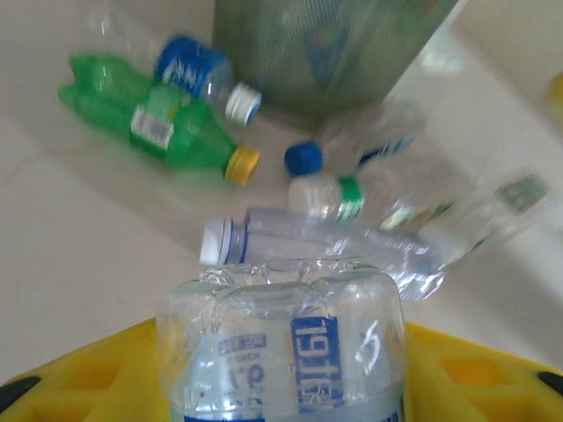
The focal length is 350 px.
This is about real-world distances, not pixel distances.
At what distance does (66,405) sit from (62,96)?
27.9 cm

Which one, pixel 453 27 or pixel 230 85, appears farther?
pixel 453 27

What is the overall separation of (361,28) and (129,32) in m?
0.196

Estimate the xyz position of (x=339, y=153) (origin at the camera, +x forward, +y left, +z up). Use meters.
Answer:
(0.306, -0.051, 0.051)

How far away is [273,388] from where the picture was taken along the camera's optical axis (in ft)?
0.214

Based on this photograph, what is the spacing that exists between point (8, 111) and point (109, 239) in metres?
0.146

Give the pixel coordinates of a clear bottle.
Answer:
(281, 351)

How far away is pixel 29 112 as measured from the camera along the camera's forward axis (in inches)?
11.22

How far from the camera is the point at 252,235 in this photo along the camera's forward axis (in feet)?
0.746

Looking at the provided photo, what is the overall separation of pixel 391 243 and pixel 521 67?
60.9 centimetres

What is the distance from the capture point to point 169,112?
25.2 centimetres

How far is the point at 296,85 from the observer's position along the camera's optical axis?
12.80 inches

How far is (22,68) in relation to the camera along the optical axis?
30.8 centimetres

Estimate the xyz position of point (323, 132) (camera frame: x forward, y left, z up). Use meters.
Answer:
(0.317, -0.038, 0.072)

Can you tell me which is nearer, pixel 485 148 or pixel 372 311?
pixel 372 311

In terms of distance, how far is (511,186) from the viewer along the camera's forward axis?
0.325 metres

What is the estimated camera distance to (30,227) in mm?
235

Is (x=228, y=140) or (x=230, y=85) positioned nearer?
(x=228, y=140)
